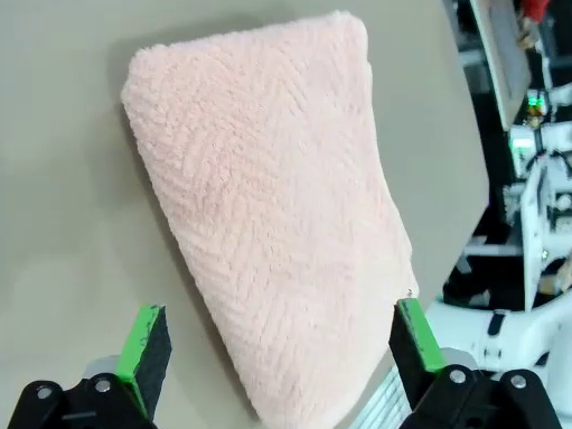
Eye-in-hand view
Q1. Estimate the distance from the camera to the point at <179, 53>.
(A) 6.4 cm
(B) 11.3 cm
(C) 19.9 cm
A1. (C) 19.9 cm

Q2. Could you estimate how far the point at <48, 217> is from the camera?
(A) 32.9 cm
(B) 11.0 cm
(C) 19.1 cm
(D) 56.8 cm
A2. (C) 19.1 cm

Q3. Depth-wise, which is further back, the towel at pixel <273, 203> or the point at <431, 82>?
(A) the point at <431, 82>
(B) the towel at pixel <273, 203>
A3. (A) the point at <431, 82>

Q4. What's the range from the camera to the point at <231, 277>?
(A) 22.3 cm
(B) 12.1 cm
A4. (A) 22.3 cm

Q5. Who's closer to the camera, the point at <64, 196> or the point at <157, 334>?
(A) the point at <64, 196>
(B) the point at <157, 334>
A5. (B) the point at <157, 334>

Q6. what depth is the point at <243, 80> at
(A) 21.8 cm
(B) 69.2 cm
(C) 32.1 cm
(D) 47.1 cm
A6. (A) 21.8 cm

